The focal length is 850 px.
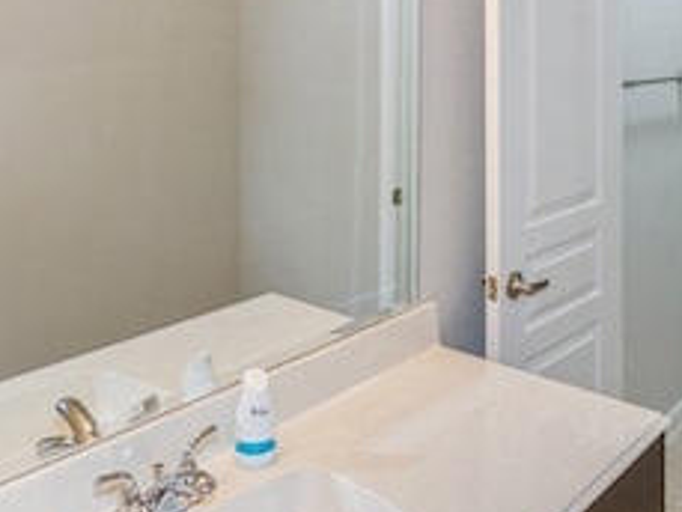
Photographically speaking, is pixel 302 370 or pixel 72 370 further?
pixel 302 370

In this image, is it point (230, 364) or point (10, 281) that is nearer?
point (10, 281)

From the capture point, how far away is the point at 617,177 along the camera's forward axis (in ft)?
7.54

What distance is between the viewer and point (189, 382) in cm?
141

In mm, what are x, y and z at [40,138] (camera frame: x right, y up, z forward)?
(-447, 178, 1280)

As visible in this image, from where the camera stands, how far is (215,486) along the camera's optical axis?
126 cm

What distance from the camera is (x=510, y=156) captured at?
1841 millimetres

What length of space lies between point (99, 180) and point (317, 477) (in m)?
0.58

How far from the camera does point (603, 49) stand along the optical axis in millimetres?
2158

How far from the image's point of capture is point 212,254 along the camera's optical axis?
1.52 metres

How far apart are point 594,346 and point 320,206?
939mm

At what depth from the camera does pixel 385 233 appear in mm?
1855

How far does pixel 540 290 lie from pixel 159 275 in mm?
947

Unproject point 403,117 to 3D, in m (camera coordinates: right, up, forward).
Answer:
(0.14, 0.31, 1.84)

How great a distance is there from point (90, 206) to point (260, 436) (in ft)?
1.47

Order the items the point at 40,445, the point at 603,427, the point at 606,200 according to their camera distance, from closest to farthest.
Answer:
the point at 40,445
the point at 603,427
the point at 606,200

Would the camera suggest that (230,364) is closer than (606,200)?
Yes

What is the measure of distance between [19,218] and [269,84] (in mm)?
544

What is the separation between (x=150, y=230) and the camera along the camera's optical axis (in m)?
1.43

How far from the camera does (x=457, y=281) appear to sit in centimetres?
200

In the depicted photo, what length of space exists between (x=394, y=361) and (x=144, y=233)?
61cm

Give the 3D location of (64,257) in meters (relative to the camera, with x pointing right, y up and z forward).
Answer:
(-0.42, 0.00, 1.31)

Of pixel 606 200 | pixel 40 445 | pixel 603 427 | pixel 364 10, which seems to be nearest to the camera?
pixel 40 445
